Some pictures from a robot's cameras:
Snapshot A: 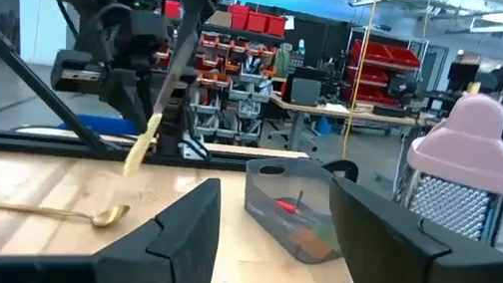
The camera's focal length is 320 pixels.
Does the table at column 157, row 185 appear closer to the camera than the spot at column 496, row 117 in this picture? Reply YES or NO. NO.
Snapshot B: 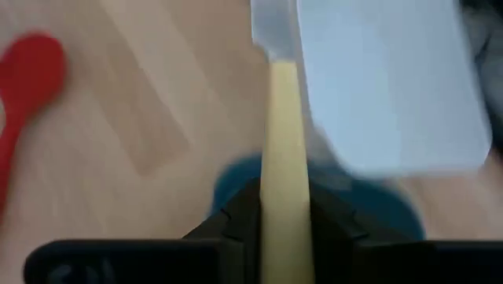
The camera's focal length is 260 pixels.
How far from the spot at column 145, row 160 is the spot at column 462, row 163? Approximately 0.260 metres.
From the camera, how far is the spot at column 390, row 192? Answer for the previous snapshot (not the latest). Approximately 2.986 metres.
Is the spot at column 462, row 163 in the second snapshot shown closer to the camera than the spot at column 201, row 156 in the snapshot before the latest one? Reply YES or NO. YES.
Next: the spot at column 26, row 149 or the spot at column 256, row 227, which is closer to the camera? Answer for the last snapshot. The spot at column 256, row 227.
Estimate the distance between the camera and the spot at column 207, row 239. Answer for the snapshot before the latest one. Approximately 0.083 metres.
